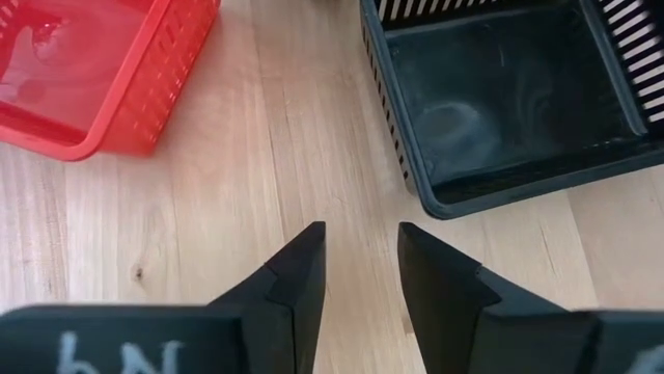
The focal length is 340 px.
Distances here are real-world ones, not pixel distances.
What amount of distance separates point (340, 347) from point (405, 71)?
0.135 m

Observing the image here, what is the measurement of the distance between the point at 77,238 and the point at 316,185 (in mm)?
108

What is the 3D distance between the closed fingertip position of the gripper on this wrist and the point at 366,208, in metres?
0.050

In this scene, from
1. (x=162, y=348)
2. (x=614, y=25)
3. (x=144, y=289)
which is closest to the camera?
(x=162, y=348)

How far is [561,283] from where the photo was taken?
0.516 feet

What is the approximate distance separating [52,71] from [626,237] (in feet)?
0.940

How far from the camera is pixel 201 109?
0.161 meters

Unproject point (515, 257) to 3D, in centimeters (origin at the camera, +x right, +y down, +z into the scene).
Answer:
(8.6, 3.2, 15.8)

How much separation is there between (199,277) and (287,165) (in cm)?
6.3

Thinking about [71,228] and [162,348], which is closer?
[162,348]

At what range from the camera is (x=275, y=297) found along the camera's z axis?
0.201 ft

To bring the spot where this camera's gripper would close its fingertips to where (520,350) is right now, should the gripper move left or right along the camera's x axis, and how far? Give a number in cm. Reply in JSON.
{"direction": "right", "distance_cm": 1.8}

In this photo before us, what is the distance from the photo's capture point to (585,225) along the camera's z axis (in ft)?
0.534

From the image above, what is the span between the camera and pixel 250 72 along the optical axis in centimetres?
16.7

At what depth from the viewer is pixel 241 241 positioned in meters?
0.151

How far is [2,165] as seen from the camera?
150 millimetres

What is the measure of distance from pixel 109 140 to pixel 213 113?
55 millimetres

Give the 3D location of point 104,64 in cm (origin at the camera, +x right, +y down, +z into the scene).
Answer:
(-11.0, -5.9, 15.9)

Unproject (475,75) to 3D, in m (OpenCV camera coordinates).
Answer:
(0.074, -0.058, 0.173)

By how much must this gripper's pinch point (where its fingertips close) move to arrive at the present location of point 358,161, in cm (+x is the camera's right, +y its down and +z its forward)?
(0.2, -3.1, 5.2)

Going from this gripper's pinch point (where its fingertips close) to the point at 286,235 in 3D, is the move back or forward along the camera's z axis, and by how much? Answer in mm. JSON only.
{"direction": "forward", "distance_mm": 43}

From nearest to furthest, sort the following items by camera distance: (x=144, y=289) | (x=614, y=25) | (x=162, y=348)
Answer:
(x=162, y=348) → (x=144, y=289) → (x=614, y=25)

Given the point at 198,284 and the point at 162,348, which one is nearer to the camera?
the point at 162,348

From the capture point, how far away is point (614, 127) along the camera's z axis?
0.173 m

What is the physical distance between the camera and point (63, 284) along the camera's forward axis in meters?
0.142

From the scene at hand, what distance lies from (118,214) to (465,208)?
14.6 cm
